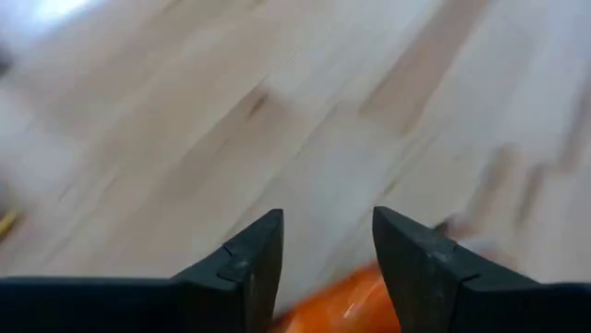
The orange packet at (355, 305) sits 3.8 centimeters from the gripper's fingertips.
